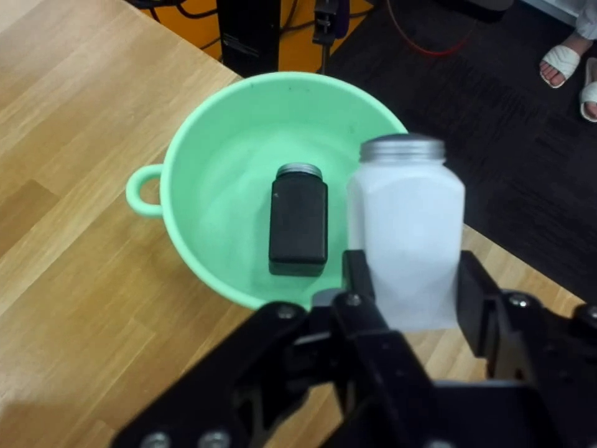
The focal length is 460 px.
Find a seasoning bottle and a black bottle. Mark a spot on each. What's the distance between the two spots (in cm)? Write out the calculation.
Seasoning bottle: at (409, 212), depth ~ 15.6 cm
Black bottle: at (298, 218), depth ~ 27.6 cm
Gap across the image ~ 4.6 cm
Depth gap = 27.6 - 15.6 = 12.0 cm
Distance = sqrt(gap across the image**2 + depth gap**2) = sqrt(4.6**2 + 12.0**2) = 12.9 cm
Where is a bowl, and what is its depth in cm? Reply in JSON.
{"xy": [211, 186], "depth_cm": 31.3}
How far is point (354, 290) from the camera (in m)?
0.136
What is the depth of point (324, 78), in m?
0.298
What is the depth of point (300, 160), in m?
0.335
